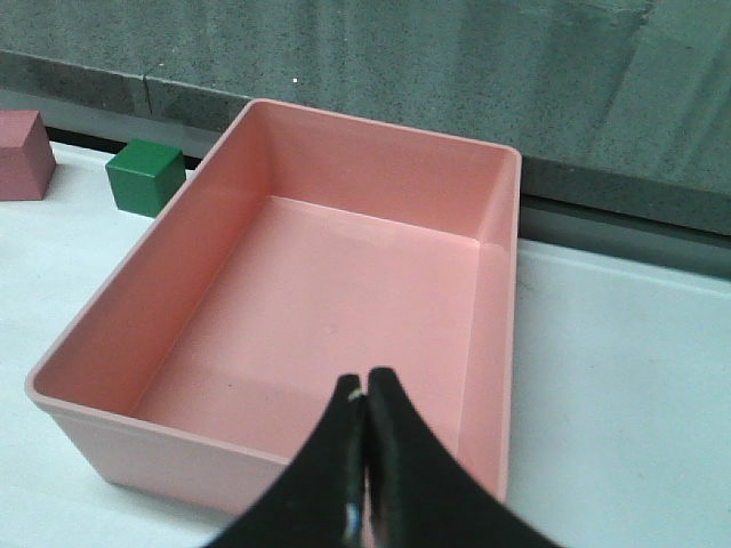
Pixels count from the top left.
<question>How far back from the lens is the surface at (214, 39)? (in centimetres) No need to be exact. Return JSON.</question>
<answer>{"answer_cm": 60}</answer>
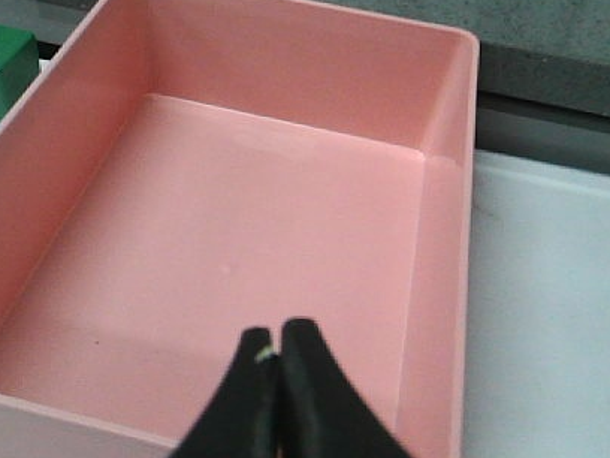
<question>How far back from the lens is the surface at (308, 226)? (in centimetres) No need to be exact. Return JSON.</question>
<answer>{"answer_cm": 48}</answer>
